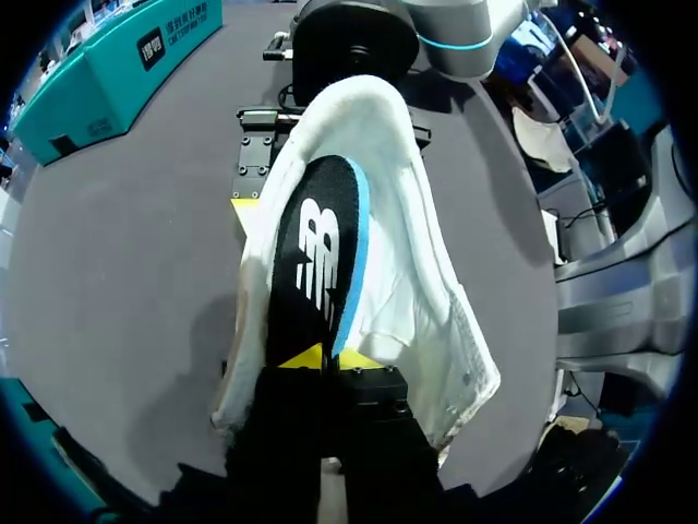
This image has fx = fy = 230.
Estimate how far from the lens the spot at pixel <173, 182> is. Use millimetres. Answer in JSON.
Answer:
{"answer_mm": 160}
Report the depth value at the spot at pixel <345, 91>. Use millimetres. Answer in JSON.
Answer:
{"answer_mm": 69}
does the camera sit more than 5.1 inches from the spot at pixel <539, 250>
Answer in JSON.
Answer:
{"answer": true}
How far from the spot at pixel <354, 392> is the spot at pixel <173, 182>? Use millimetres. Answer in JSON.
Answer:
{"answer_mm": 215}
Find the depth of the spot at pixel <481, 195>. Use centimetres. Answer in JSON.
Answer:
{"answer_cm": 23.4}
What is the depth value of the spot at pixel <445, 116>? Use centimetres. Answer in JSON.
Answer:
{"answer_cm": 26.1}
